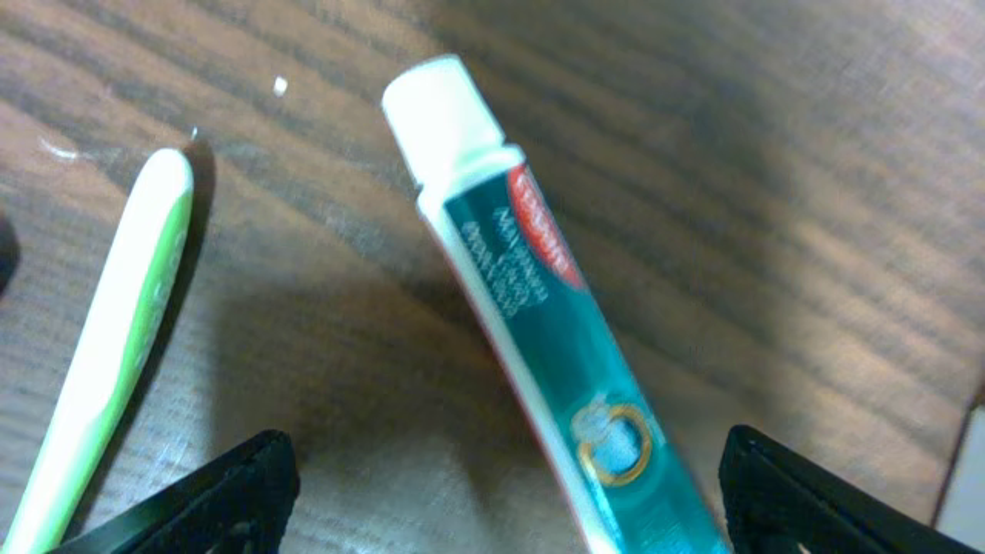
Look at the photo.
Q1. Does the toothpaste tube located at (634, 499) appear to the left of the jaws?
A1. no

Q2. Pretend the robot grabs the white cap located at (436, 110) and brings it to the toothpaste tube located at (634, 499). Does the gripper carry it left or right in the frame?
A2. right

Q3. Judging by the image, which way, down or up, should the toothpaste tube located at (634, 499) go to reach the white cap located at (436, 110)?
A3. up

